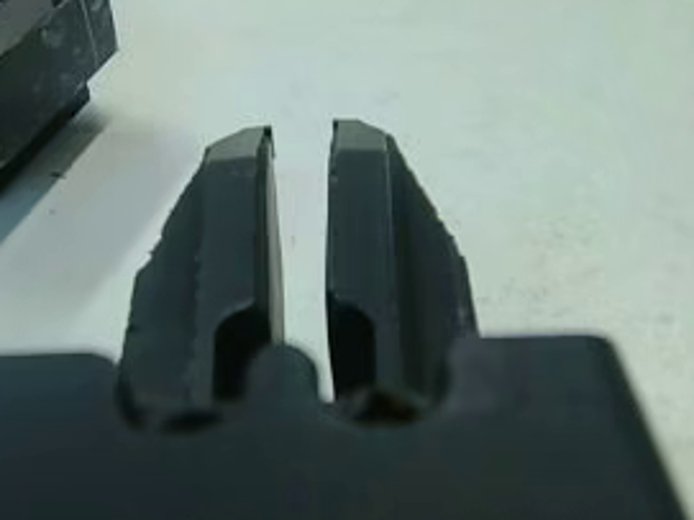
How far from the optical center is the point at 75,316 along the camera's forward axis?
16.4cm

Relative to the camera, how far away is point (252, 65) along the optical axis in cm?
22.3

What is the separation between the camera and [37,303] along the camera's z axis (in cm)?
16.8

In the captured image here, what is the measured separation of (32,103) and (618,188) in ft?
0.465

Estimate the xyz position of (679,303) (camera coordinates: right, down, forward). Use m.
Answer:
(0.063, 0.008, 0.151)

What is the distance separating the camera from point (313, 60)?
0.220m

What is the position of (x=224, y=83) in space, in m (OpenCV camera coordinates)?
(-0.036, -0.052, 0.217)

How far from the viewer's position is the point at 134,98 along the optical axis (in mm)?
217

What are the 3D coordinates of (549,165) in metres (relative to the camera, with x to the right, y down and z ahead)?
(0.047, -0.022, 0.180)

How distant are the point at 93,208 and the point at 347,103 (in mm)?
72

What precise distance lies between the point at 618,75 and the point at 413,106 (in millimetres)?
54

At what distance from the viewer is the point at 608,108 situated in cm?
19.1

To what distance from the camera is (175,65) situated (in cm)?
22.7

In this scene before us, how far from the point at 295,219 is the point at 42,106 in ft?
0.239

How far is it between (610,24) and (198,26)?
0.127m

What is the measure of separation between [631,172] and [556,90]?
3.5cm

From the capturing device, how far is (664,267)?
0.156 m

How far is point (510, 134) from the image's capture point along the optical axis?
18.9 centimetres
